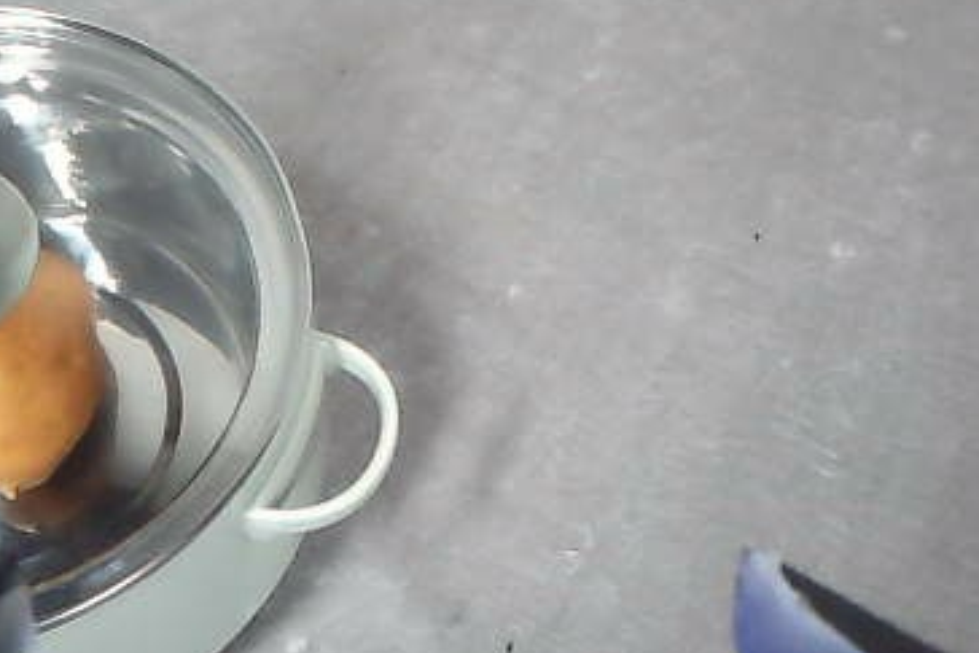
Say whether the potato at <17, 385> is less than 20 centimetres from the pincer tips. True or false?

False

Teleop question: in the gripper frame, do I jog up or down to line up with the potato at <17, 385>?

Down

